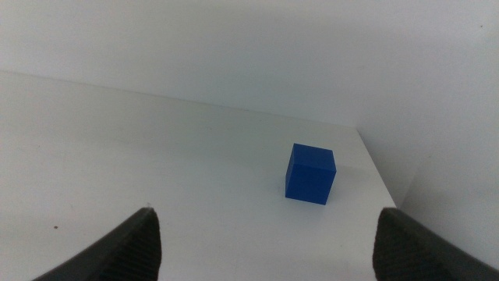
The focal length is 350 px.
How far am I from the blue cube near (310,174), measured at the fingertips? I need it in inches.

11.2 inches away.

